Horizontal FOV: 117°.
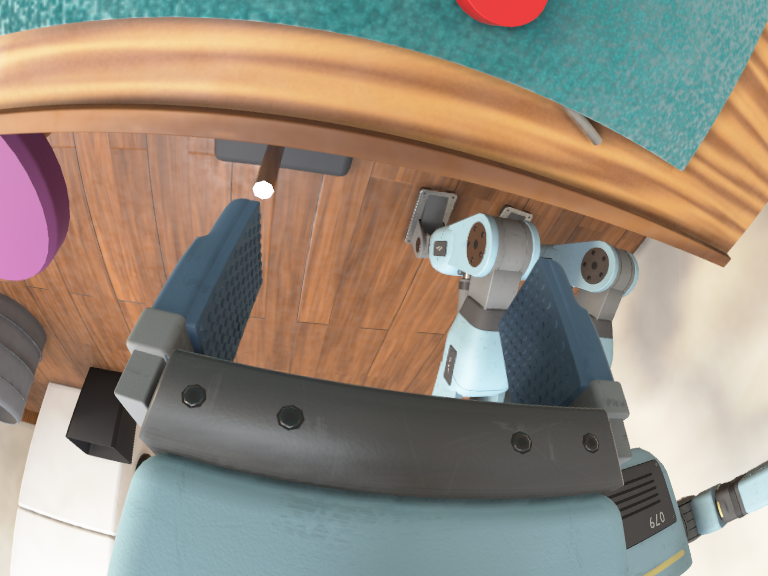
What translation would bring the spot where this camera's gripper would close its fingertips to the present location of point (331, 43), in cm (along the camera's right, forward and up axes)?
(-3.7, 7.0, 14.8)

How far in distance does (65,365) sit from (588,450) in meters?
2.70

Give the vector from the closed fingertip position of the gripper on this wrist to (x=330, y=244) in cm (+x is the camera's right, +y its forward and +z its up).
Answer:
(-19.0, 116.4, 14.5)

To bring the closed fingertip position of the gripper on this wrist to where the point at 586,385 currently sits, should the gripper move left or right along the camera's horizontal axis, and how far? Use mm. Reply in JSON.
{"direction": "right", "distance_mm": 50}

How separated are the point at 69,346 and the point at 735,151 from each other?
2614mm

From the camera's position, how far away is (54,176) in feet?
1.45

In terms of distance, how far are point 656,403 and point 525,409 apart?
1.70 metres

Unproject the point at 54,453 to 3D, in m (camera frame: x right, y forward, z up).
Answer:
(-2.129, 1.589, -1.070)

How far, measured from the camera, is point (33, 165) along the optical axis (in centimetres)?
38.7

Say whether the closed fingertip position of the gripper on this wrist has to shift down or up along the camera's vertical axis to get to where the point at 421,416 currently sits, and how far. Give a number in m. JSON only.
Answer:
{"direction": "down", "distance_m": 0.030}

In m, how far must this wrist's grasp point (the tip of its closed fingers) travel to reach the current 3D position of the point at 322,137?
0.15

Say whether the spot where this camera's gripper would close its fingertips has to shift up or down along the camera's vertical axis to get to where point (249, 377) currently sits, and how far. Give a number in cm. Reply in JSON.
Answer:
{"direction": "down", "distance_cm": 2.3}

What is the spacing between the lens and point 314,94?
0.23 meters

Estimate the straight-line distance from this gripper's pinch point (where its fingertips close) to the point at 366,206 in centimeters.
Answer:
109.2

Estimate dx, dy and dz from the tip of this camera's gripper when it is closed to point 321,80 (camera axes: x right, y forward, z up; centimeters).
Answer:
(-4.5, 8.8, 13.0)

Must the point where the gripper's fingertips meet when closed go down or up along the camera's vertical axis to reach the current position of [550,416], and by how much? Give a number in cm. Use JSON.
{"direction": "down", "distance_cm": 3.3}

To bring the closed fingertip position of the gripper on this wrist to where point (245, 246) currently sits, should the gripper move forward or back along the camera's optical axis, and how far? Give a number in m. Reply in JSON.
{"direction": "back", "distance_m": 0.026}

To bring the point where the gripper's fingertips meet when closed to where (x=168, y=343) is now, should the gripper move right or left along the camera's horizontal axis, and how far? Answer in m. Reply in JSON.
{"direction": "left", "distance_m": 0.049}

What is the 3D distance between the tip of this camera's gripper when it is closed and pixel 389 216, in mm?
1123

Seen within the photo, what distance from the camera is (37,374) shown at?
5.971 ft
